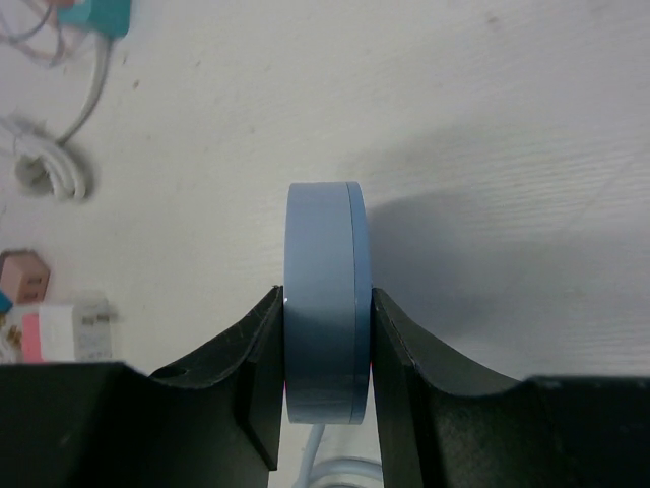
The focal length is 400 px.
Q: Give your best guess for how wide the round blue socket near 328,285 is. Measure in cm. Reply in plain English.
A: In reality, the round blue socket near 328,285 is 2.6 centimetres wide.
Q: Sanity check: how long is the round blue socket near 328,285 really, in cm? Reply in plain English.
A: The actual length of the round blue socket near 328,285 is close to 8.3 centimetres.
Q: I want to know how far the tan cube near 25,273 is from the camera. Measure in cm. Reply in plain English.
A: From the lens, the tan cube near 25,273 is about 38.0 centimetres away.
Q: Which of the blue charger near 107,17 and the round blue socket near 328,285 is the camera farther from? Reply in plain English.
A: Between the blue charger near 107,17 and the round blue socket near 328,285, the object deeper in the scene is the blue charger.
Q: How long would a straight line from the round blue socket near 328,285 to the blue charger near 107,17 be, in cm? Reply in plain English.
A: From the round blue socket near 328,285 to the blue charger near 107,17 it is 32.2 centimetres.
